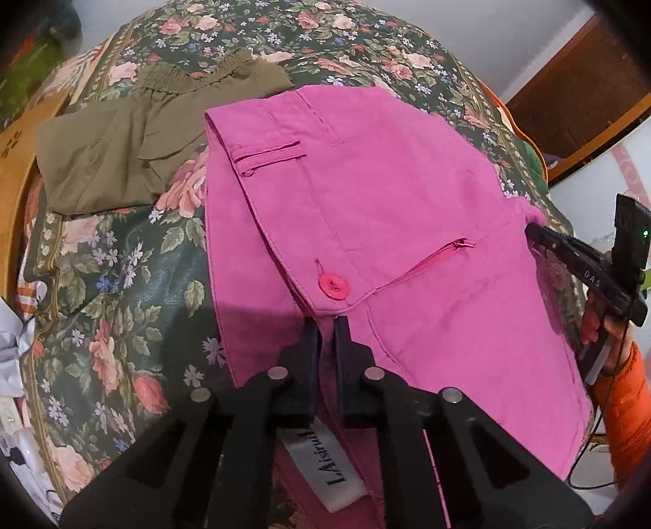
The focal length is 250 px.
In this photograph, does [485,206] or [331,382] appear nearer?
[331,382]

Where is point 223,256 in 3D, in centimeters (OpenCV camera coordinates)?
(-5.3, -0.3, 12.1)

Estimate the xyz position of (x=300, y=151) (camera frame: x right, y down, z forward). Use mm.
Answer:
(-18, -75, 159)

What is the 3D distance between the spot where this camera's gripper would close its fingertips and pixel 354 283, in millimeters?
28

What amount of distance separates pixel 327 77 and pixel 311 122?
0.088 metres

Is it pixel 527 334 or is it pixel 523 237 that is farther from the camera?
pixel 523 237

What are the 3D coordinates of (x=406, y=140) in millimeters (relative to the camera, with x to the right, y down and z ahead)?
(75, -114, 206)

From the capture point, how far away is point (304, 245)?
133 mm

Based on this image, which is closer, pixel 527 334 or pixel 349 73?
pixel 527 334

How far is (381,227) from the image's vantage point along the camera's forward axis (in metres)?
0.159

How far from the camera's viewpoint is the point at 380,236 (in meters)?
0.155

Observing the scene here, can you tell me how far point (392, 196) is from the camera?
174 mm

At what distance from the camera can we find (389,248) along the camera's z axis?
5.95 inches

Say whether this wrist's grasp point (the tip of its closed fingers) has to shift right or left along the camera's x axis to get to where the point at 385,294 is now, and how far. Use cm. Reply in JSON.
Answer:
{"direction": "right", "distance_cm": 3.4}

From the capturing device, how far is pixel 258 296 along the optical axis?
0.118 m

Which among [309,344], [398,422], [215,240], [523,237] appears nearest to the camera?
[398,422]

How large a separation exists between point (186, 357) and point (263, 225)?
0.082 meters

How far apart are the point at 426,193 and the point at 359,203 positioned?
6.9 centimetres

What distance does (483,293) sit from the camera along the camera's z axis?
163 millimetres

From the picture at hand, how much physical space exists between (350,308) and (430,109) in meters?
0.353

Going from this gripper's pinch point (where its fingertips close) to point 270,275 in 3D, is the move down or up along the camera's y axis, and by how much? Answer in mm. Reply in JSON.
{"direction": "up", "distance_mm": 28}

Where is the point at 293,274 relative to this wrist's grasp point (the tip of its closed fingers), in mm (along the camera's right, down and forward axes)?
(-16, -29, -10)

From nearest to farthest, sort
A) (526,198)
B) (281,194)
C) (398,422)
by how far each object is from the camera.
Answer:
(398,422) → (281,194) → (526,198)

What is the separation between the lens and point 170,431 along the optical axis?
0.161 feet

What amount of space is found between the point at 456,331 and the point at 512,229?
0.149 meters

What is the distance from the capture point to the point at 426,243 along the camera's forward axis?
15.7 centimetres

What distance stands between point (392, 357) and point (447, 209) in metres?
0.137
